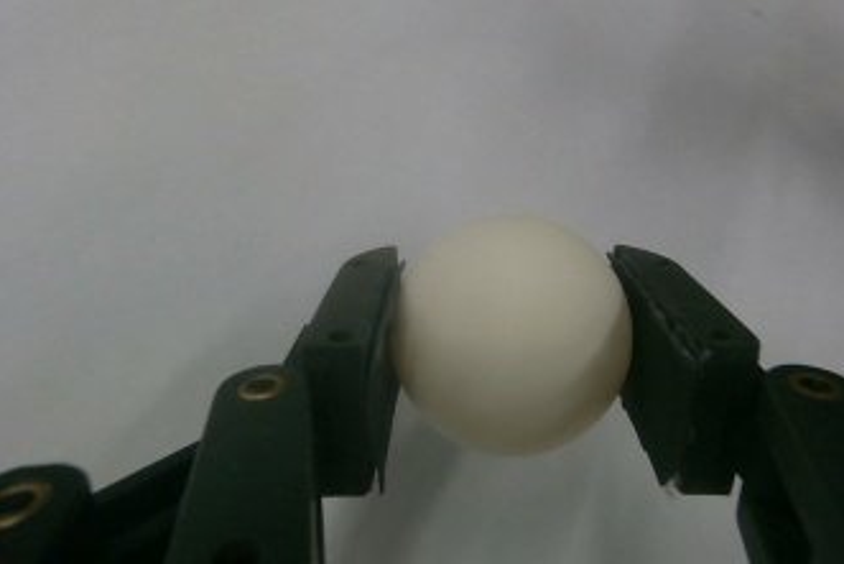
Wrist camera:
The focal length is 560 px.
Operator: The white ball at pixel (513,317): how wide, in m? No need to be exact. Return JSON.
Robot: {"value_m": 0.03}
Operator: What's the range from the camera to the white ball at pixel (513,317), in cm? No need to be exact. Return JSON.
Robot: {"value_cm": 7}
